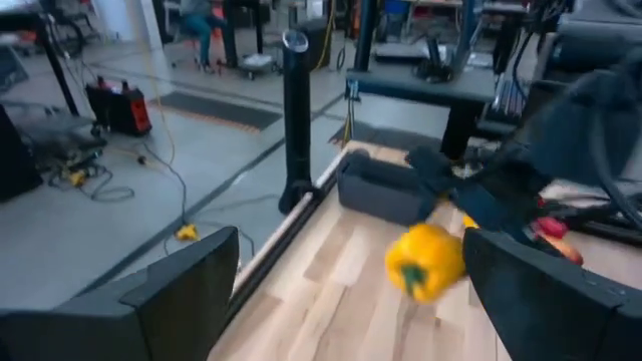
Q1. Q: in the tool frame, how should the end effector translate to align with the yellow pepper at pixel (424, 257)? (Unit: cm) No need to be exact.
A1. right 9, down 13

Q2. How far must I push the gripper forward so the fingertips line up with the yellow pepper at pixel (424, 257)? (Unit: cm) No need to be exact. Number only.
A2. 19

